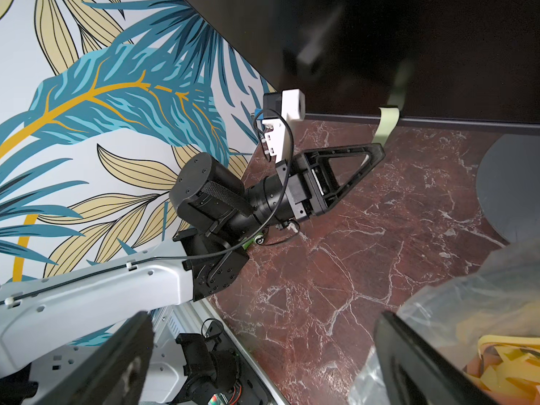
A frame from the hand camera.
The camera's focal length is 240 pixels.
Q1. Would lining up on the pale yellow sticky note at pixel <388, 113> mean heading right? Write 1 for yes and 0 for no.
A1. 1

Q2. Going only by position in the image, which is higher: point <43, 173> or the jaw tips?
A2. Point <43, 173>.

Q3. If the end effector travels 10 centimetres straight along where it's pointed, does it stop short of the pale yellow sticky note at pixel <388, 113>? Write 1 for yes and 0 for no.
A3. 1

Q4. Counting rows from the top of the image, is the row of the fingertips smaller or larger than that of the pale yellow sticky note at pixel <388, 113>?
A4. Larger.

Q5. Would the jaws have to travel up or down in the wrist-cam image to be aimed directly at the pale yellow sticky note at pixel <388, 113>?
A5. Up.

